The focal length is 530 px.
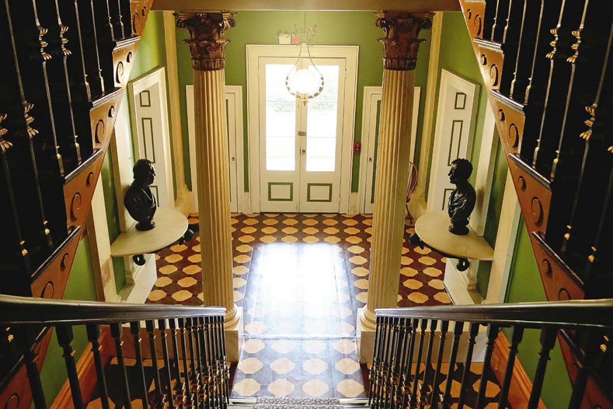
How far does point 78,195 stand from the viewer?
2.18 meters

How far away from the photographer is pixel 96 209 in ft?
16.4

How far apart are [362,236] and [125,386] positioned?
22.5 feet

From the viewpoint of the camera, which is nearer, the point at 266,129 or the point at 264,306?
the point at 264,306

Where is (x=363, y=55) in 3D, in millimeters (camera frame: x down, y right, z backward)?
(-2323, 882, -8227)

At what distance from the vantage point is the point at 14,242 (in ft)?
5.67

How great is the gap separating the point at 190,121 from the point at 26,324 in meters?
7.42

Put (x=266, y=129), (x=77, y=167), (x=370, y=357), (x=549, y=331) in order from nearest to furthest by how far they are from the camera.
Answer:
(x=549, y=331) < (x=77, y=167) < (x=370, y=357) < (x=266, y=129)

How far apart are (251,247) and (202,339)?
4806mm

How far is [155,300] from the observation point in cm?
654

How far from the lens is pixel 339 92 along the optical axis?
842 centimetres

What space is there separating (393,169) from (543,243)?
274 centimetres

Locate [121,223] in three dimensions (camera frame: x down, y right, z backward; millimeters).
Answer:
(211, -2039, -5809)

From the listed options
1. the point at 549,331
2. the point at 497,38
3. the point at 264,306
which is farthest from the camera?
the point at 264,306

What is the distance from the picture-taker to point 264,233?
8445 mm

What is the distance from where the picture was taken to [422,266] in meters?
7.46

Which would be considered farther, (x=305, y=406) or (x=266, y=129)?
(x=266, y=129)

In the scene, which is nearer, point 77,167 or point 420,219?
point 77,167

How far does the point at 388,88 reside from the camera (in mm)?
4512

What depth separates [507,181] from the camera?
526cm

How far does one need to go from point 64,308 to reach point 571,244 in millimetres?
1689

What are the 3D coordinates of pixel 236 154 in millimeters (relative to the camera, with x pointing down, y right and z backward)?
(-836, -1159, -8773)

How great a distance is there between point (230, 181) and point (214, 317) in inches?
221
